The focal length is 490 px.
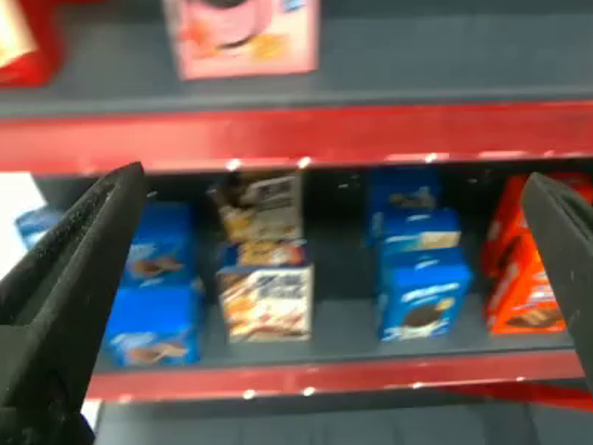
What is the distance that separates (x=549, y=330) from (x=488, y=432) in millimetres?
379

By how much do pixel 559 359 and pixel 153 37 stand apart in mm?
639

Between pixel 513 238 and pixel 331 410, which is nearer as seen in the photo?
pixel 513 238

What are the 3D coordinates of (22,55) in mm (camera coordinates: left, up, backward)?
(188, 115, -332)

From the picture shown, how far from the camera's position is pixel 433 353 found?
652mm

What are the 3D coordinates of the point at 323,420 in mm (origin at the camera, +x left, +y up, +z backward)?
(-52, -376, -941)

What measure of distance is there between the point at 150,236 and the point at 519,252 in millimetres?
461

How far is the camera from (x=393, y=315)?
2.020 feet

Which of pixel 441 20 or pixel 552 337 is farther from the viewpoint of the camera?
pixel 552 337

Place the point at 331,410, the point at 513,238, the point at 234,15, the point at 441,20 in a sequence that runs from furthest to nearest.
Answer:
the point at 331,410
the point at 513,238
the point at 441,20
the point at 234,15

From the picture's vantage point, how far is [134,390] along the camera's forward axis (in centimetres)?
64.4

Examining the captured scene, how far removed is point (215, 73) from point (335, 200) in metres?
0.471

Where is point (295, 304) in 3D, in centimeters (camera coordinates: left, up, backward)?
(0.1, -10.0, -60.3)

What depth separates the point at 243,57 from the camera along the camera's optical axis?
337 mm

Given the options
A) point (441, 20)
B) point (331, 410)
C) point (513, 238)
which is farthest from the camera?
point (331, 410)

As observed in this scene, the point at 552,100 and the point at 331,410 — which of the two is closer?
the point at 552,100

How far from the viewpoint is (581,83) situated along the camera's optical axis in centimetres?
34.6

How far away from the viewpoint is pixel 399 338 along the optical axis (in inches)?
25.95

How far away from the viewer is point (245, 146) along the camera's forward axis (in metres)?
0.336

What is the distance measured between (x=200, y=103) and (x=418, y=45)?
177mm

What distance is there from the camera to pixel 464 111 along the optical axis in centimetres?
33.2

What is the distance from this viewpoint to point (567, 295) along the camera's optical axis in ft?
0.345

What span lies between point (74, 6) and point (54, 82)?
115mm
